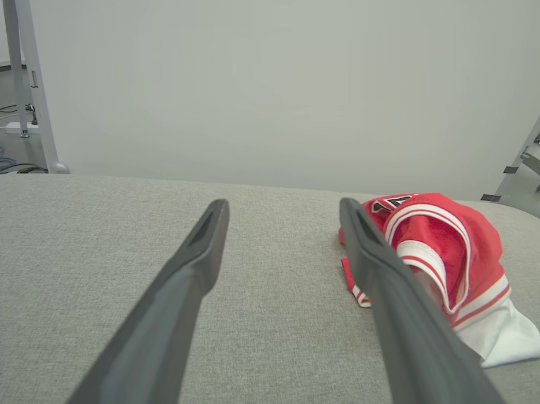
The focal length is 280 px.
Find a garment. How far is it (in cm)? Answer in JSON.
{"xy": [441, 236], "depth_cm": 22.9}
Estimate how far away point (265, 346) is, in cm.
22.5
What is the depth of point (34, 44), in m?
0.548
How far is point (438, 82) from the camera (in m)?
0.640
